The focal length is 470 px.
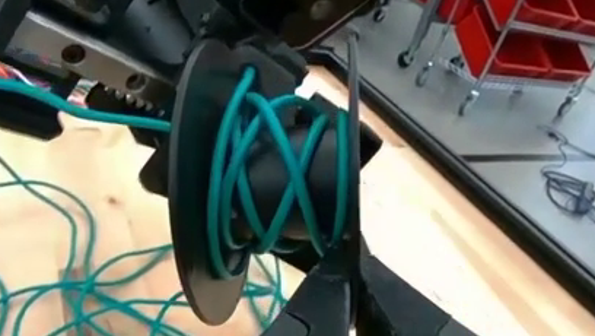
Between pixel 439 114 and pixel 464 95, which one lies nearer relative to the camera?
pixel 439 114

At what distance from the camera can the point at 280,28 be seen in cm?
19.5

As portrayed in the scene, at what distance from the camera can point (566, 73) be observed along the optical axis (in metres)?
3.227

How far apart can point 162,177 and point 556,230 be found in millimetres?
2275

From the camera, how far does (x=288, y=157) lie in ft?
0.372

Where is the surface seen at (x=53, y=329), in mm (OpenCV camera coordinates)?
(-122, 80, 232)

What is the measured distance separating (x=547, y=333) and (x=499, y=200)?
139 millimetres

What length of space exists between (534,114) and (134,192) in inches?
141.60

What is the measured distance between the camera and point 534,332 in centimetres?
32.2

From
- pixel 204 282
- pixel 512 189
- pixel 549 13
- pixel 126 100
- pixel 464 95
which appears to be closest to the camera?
pixel 204 282

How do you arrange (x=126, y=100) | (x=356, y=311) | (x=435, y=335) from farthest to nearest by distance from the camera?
(x=126, y=100) > (x=356, y=311) > (x=435, y=335)

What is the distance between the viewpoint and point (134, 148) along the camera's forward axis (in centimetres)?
38.4

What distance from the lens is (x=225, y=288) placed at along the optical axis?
119 millimetres

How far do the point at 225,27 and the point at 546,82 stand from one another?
355.0 centimetres

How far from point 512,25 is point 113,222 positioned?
9.792 ft

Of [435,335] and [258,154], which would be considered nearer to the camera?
[435,335]

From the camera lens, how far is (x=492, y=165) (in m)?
2.462

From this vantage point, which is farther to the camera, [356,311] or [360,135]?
[360,135]

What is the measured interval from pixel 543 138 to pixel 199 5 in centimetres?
330.9

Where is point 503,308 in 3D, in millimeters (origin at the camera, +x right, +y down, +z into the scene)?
(151, 103, 335)

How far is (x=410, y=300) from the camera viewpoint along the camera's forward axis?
7.8 cm

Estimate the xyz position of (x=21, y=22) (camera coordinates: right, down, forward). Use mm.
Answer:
(-68, -36, 118)

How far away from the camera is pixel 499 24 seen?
9.226 ft
